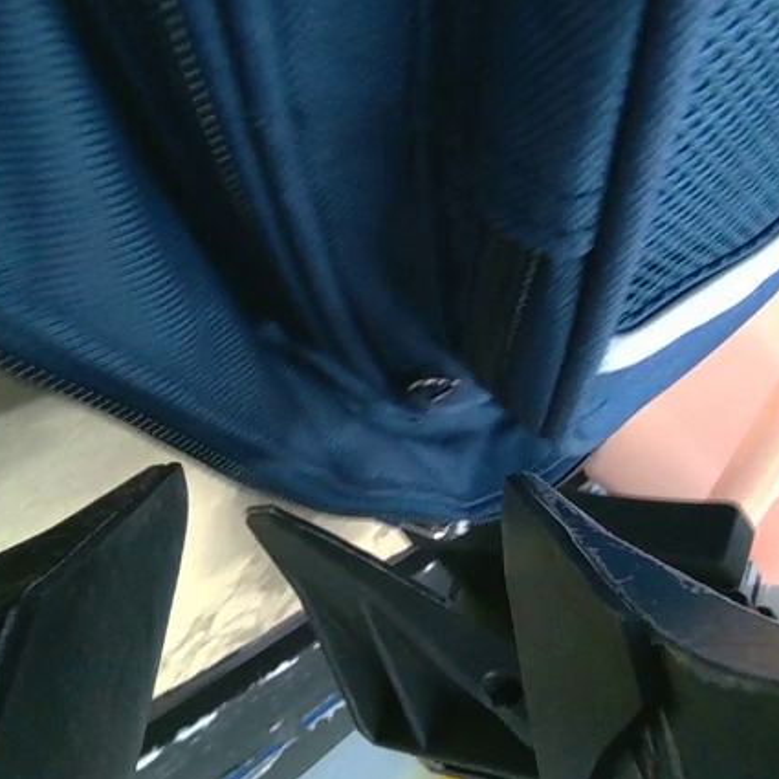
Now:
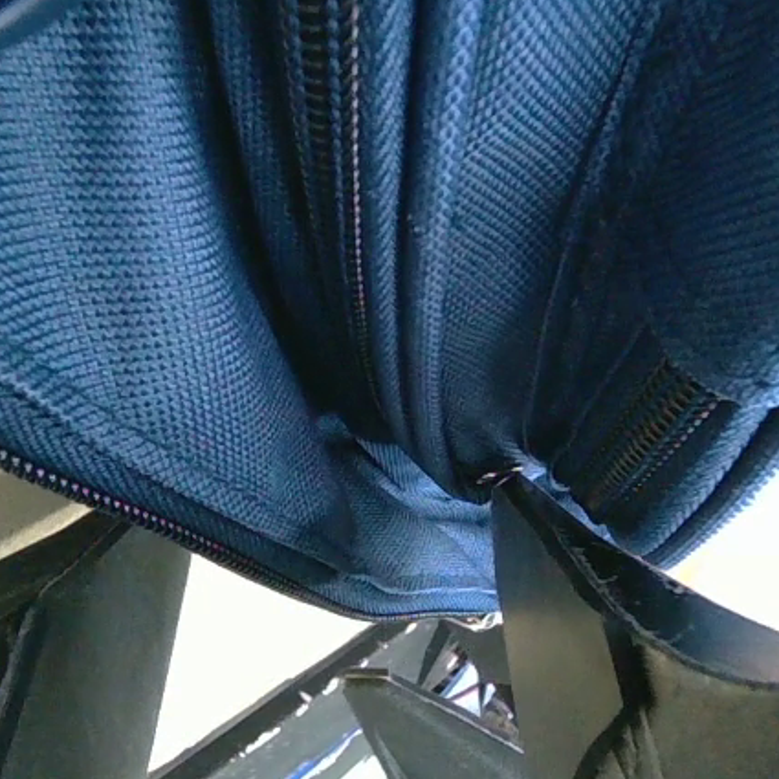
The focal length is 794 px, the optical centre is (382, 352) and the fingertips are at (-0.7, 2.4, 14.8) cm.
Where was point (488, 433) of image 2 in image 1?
[405, 338]
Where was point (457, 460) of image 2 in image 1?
[387, 368]
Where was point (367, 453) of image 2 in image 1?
[311, 361]
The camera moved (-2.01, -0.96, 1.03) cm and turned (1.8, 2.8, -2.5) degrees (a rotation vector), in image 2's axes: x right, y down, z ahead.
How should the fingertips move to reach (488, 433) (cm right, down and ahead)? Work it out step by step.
Same point in image 1: (405, 338)
Lens distortion: small
Without the rotation = (405, 338) rotated by (-1.8, -2.8, 2.5) degrees = (366, 363)
Shift in x = 366 − 488 = -122 px
Pixels from centre = 366 − 382 = -16 px
Depth = (focal length × move right − pixels from centre × move ahead) ÷ shift = (794 × (-2.01) − (-16) × 1.03) ÷ (-122) = (-1595.94 − (-16.48)) ÷ (-122) = -1579.46 ÷ (-122) = 12.9 cm
Right of the camera = (x − centre x) × depth ÷ focal length = (488 − 382) × 12.9 ÷ 794 = 1.7 cm
Down from the camera = (y − centre y) × depth ÷ focal length = (433 − 352) × 12.9 ÷ 794 = 1.3 cm
Offset = (right, down, depth) − fingertips = (1.7, 1.3, 12.9) − (-0.7, 2.4, 14.8) = (2.4, -1.1, -1.9) cm
Between the fingers? no
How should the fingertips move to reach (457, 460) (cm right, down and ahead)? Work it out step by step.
Same point in image 1: (387, 368)
Lens distortion: small
Without the rotation = (387, 368) rotated by (-1.8, -2.8, 2.5) degrees = (347, 392)
Shift in x = 347 − 457 = -110 px
Pixels from centre = 347 − 382 = -35 px
Depth = (focal length × move right − pixels from centre × move ahead) ÷ shift = (794 × (-2.01) − (-35) × 1.03) ÷ (-110) = (-1595.94 − (-36.05)) ÷ (-110) = -1559.89 ÷ (-110) = 14.2 cm
Right of the camera = (x − centre x) × depth ÷ focal length = (457 − 382) × 14.2 ÷ 794 = 1.3 cm
Down from the camera = (y − centre y) × depth ÷ focal length = (460 − 352) × 14.2 ÷ 794 = 1.9 cm
Offset = (right, down, depth) − fingertips = (1.3, 1.9, 14.2) − (-0.7, 2.4, 14.8) = (2.0, -0.5, -0.6) cm
Between the fingers? maybe
